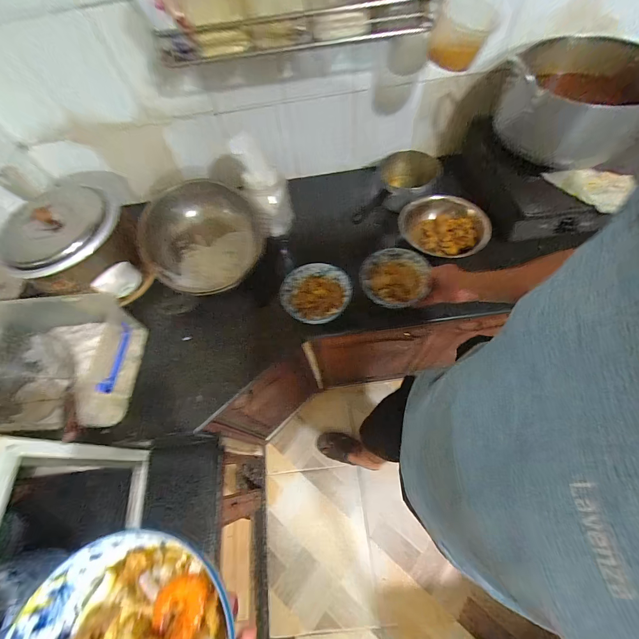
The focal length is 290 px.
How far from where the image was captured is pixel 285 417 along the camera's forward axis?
4.166ft

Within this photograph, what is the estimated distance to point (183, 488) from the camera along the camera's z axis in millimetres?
736

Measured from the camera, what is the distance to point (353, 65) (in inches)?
30.13

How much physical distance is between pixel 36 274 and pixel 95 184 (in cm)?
53.9

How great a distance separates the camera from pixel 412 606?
1.008 metres

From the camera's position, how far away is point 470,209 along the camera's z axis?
824 mm

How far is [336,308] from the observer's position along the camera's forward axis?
0.727 metres

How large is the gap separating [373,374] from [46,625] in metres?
1.082

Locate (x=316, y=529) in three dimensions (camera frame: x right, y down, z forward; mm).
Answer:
(-11, 817, 1132)

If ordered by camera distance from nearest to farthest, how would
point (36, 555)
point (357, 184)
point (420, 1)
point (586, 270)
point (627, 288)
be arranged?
point (627, 288) < point (586, 270) < point (36, 555) < point (420, 1) < point (357, 184)

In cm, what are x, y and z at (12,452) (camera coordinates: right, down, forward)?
(-50.1, 21.7, 47.5)

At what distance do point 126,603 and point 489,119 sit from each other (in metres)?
1.383

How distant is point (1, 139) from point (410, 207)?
3.939 ft

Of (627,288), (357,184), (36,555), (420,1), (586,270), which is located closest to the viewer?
(627,288)

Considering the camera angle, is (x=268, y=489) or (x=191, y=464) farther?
(x=268, y=489)

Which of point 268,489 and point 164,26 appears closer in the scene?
point 164,26

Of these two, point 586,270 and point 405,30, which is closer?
point 586,270

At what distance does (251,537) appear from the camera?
110.7 cm

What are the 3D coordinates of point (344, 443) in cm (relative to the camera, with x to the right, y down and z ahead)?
(10.1, 50.7, 118.5)

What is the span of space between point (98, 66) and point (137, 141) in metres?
0.241

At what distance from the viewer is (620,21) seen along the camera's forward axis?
80.4 centimetres

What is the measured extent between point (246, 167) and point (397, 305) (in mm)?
519

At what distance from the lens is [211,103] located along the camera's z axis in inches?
37.38
